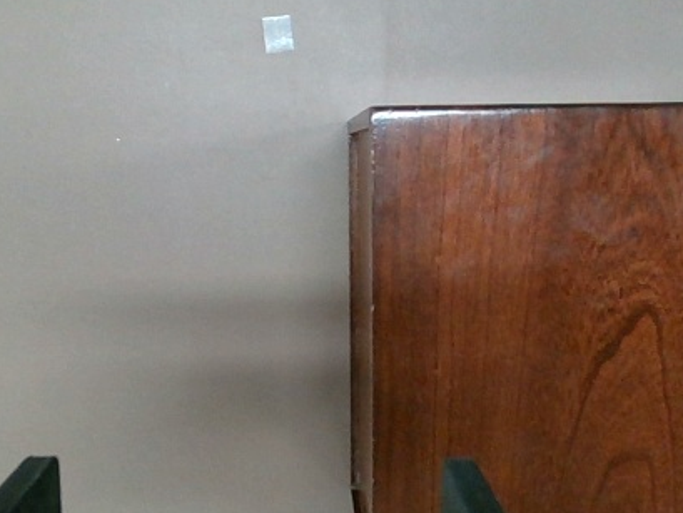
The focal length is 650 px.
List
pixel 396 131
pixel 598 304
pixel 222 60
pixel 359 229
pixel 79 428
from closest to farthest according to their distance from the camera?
pixel 396 131
pixel 598 304
pixel 359 229
pixel 222 60
pixel 79 428

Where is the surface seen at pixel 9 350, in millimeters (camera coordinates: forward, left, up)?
(573, 304, -86)

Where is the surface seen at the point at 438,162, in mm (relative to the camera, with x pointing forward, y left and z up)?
(362, -53, 52)

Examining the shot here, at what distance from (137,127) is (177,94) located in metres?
0.046

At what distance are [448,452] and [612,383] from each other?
103mm

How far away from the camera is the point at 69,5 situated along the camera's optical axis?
526mm

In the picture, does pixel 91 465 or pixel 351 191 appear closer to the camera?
pixel 351 191

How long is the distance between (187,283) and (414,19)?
0.993ft

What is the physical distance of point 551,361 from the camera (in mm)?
386

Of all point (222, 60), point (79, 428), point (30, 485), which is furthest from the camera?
point (79, 428)

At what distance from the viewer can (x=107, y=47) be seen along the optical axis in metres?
0.534

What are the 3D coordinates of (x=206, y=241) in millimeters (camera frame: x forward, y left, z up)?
(568, 121, 14)

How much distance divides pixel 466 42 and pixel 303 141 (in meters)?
0.163

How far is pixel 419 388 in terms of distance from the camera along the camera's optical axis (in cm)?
38.2

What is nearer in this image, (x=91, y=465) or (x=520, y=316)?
(x=520, y=316)

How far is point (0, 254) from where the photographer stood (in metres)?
0.558

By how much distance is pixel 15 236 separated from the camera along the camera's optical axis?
1.824 ft

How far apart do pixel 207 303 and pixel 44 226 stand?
16.1 centimetres

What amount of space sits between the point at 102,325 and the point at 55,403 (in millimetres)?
88

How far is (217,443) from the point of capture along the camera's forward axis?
600mm

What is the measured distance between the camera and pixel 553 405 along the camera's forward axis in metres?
0.390

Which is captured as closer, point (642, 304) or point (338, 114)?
point (642, 304)

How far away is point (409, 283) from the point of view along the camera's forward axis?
0.372 metres
